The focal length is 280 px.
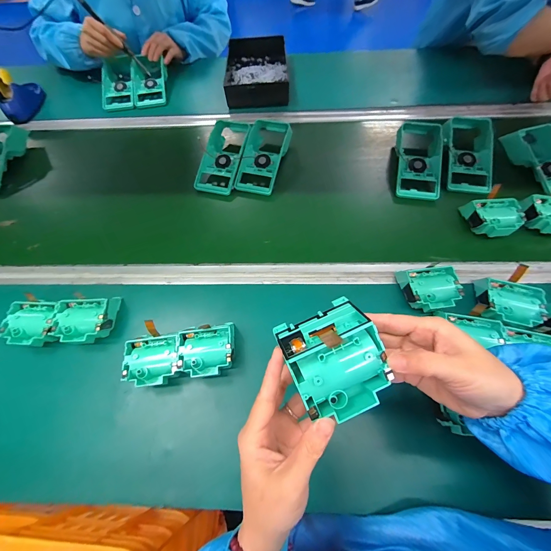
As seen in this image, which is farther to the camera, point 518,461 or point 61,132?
point 61,132

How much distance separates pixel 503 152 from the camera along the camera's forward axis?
1.944ft

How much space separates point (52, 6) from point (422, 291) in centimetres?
117.0

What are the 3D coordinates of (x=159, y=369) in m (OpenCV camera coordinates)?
(-0.161, 0.130, 0.382)

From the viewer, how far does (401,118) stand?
2.191ft

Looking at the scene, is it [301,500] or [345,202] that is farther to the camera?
[345,202]

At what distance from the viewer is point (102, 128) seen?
0.680 metres

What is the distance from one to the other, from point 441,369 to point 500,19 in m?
0.815

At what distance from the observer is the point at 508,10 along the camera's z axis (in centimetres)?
57.5

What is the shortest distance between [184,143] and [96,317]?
1.789 ft

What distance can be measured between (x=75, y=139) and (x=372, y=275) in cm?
75.1

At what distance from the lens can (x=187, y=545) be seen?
394 millimetres

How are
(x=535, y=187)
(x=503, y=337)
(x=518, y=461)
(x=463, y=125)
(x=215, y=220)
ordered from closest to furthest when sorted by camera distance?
(x=518, y=461), (x=503, y=337), (x=535, y=187), (x=463, y=125), (x=215, y=220)

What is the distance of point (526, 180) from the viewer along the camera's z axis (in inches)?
22.50

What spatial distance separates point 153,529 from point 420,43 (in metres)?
1.287

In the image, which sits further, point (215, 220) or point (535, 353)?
point (215, 220)

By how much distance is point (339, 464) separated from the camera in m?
0.442

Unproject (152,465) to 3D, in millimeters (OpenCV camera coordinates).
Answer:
(-161, 249, 361)

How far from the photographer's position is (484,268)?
1.515 ft

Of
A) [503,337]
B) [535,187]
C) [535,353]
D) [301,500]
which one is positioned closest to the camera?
[301,500]

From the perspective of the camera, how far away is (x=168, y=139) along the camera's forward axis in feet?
2.435

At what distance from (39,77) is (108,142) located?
418 mm

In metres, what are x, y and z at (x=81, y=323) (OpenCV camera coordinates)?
(-0.288, 0.072, 0.411)
